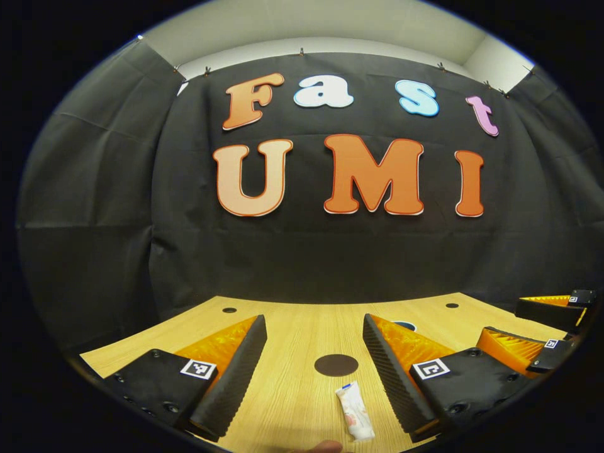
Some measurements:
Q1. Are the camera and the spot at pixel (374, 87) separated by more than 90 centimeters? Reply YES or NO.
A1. NO.

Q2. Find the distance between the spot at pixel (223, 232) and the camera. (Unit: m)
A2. About 0.603 meters.

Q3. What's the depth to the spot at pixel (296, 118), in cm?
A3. About 51.9 centimeters.

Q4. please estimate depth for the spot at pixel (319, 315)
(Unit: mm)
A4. About 557 millimeters.

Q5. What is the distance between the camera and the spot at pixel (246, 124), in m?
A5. About 0.531 meters.

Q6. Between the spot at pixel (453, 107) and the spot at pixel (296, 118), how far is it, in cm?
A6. About 59.7 centimeters.

